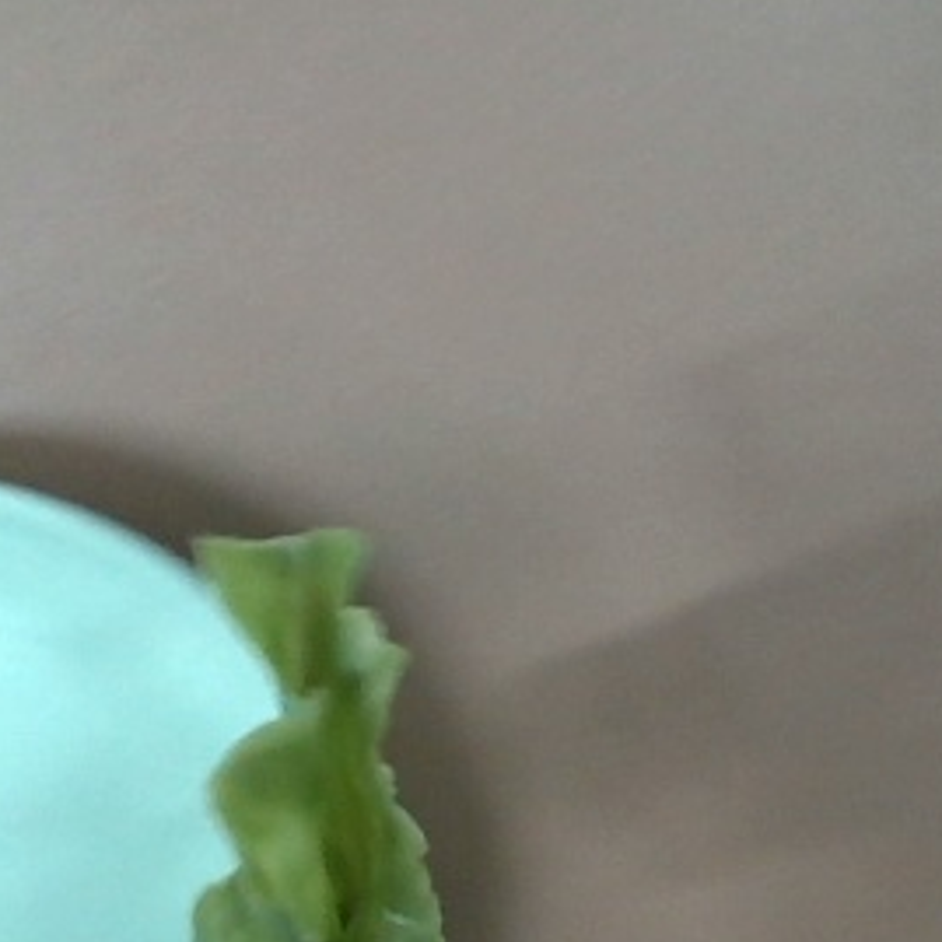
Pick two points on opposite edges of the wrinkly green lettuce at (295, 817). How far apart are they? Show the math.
Actual span ≈ 2.1 cm
Edges: (215, 817), (411, 817)
Span in pixels = 411 − 215 = 196 px
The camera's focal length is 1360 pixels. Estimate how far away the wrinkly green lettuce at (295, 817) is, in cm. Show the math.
Distance from the camera = focal length × actual span / span in pixels = 1360 × 2.1 / 196 = 14.6 cm
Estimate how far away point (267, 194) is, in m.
0.24
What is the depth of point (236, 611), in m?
0.15
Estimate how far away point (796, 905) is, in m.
0.27
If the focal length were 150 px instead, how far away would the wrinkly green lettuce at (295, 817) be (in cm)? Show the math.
Distance from the camera = focal length × actual span / span in pixels = 150 × 2.1 / 196 = 1.6 cm
